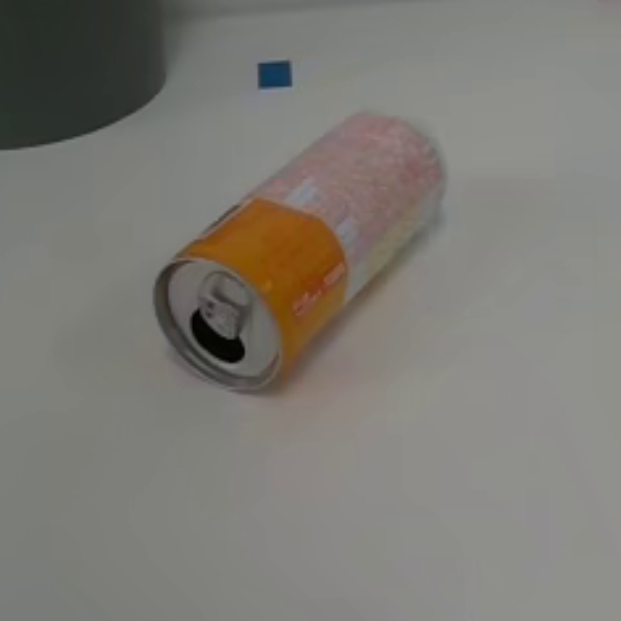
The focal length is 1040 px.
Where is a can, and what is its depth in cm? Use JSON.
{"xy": [259, 288], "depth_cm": 33.2}
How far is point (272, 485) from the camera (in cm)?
32.3
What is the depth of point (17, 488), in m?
0.327
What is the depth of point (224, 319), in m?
0.349
